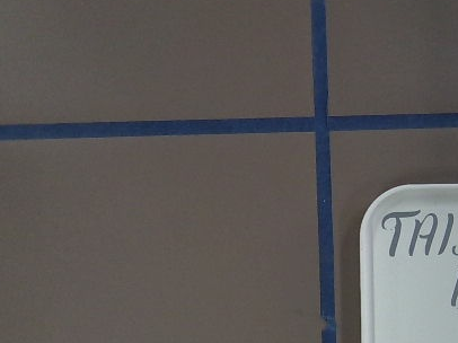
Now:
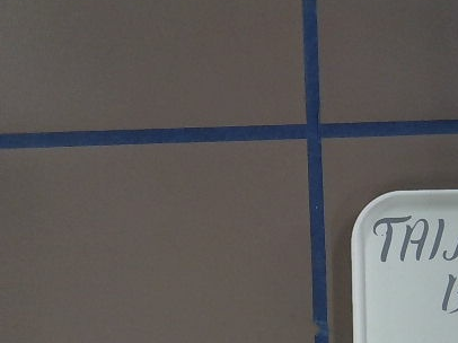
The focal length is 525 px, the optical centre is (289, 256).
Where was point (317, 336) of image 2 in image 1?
[324, 332]
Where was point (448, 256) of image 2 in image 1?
[457, 251]
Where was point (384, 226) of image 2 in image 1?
[392, 220]
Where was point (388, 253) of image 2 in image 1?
[397, 248]
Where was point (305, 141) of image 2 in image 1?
[313, 134]
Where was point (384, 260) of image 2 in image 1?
[392, 254]
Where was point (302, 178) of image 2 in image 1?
[310, 172]
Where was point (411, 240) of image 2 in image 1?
[420, 235]
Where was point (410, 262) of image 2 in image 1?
[418, 257]
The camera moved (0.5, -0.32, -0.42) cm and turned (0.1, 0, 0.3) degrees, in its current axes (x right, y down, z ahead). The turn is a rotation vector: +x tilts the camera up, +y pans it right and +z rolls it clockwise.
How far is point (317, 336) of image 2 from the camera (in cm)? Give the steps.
In image 1: (324, 332)
Lens distortion: small
With the camera's turn undone = (324, 332) rotated by (-0.1, 0, -0.3) degrees = (324, 333)
Parallax in x = 324 - 317 = 7 px, too small to triangulate
Estimated depth ≈ 36.7 cm
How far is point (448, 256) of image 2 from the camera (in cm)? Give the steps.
In image 1: (457, 251)
Lens distortion: small
With the camera's turn undone = (457, 251) rotated by (-0.1, 0, -0.3) degrees = (457, 251)
Parallax in x = 457 - 448 = 9 px, too small to triangulate
Estimated depth ≈ 36.7 cm
